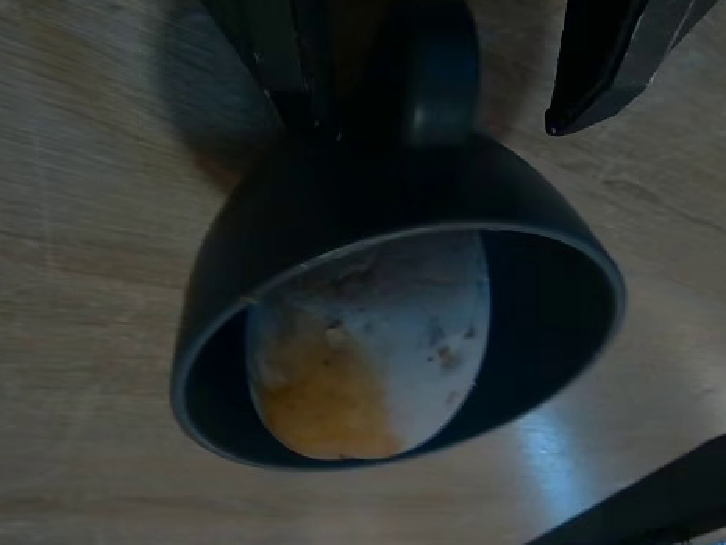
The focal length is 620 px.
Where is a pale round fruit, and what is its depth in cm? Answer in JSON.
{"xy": [366, 347], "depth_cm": 11.6}
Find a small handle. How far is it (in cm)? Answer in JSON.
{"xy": [417, 94], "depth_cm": 9.5}
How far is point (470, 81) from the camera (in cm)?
9.8
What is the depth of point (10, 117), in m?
0.128
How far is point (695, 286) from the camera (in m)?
0.254
